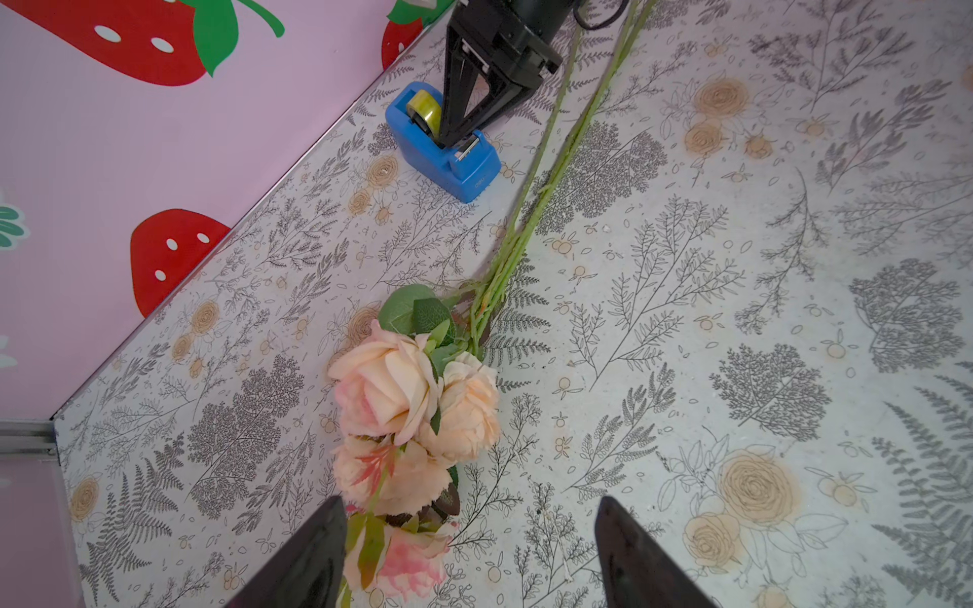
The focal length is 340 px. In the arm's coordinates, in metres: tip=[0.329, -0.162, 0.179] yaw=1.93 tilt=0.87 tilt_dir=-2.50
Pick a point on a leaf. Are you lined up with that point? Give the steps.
Leaf: pixel (214, 22)
Spot straight below the gripper: (547, 471)
Gap right in the picture ≈ -0.256 m
Gap up in the picture ≈ 0.362 m
Picture right, in the arm's axes = (cos(yaw), sin(yaw)) = (cos(1.93), sin(1.93)) = (-0.352, 0.936)
Picture up, in the arm's axes = (-sin(yaw), cos(yaw)) = (-0.936, -0.352)
Move = gap right · picture right + gap up · picture up = -0.256 · (-0.352, 0.936) + 0.362 · (-0.936, -0.352) = (-0.249, -0.367) m
Target = tip + move = (0.329, -0.162) + (-0.249, -0.367) = (0.080, -0.529) m
Distance to move = √((-0.249)² + (-0.367)²) = 0.443 m
Lined up (within 0.02 m)? 0.443 ≥ 0.02, so no
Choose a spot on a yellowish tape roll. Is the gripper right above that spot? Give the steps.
Yellowish tape roll: pixel (423, 110)
Spot straight below the gripper: (547, 471)
Gap right in the picture ≈ -0.078 m
Gap up in the picture ≈ 0.278 m
Picture right, in the arm's axes = (cos(yaw), sin(yaw)) = (cos(1.93), sin(1.93)) = (-0.352, 0.936)
Picture up, in the arm's axes = (-sin(yaw), cos(yaw)) = (-0.936, -0.352)
Move = gap right · picture right + gap up · picture up = -0.078 · (-0.352, 0.936) + 0.278 · (-0.936, -0.352) = (-0.233, -0.171) m
Target = tip + move = (0.329, -0.162) + (-0.233, -0.171) = (0.096, -0.333) m
Distance to move = √((-0.233)² + (-0.171)²) = 0.289 m
Lined up (within 0.02 m)? 0.289 ≥ 0.02, so no
